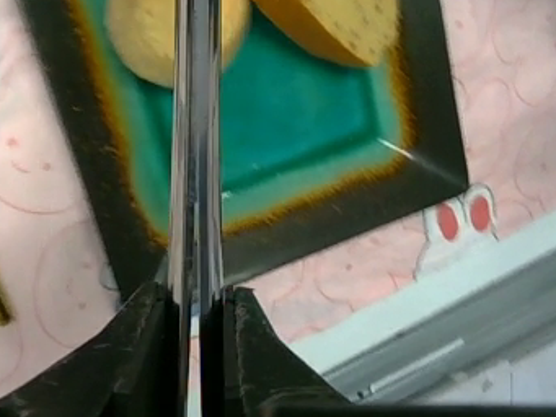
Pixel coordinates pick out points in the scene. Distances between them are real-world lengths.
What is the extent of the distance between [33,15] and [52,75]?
0.026m

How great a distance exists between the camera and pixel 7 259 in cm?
30.3

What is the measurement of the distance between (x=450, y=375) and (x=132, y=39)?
0.298 meters

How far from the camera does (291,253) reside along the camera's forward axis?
34.3cm

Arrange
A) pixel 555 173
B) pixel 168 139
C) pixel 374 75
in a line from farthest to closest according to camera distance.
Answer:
1. pixel 555 173
2. pixel 374 75
3. pixel 168 139

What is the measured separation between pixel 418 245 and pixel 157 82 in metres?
0.193

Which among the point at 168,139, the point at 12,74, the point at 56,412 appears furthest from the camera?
the point at 168,139

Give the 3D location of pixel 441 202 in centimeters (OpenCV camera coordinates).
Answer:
(9.1, -0.3, 37.2)

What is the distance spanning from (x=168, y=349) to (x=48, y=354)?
0.219 meters

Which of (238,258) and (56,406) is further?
(238,258)

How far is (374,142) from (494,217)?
0.110 meters

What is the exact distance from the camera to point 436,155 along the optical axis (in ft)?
1.204

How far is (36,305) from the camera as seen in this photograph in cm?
31.2

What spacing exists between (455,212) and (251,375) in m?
0.332

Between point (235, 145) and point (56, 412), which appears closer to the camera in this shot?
point (56, 412)

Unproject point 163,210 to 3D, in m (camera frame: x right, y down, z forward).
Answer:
(-0.057, 0.001, 0.317)

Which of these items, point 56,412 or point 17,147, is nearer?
point 56,412

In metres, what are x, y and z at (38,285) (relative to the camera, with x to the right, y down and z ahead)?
(-0.120, 0.039, 0.311)

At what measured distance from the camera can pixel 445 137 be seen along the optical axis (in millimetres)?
366

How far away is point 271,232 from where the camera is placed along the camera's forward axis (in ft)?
1.113

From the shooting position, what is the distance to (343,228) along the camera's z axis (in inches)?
13.89

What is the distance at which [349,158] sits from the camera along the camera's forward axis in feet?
1.164

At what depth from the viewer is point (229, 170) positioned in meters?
0.332
